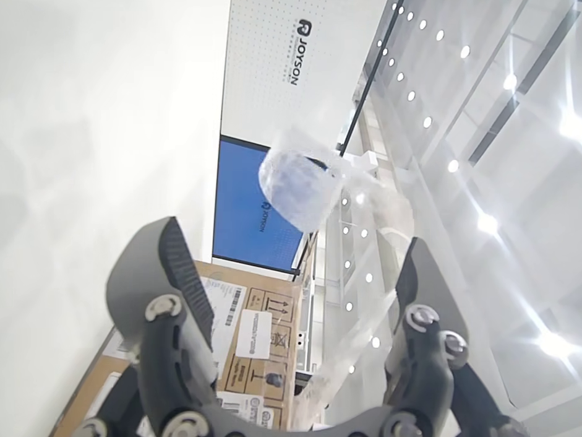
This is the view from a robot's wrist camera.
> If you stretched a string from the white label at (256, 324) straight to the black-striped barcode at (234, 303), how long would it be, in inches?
1.3 inches
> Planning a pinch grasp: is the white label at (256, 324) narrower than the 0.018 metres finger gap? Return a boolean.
false
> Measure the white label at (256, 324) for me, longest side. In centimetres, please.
4.7 centimetres
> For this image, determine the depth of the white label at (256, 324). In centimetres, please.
29.3 centimetres
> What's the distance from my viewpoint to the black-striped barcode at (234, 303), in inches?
12.0 inches
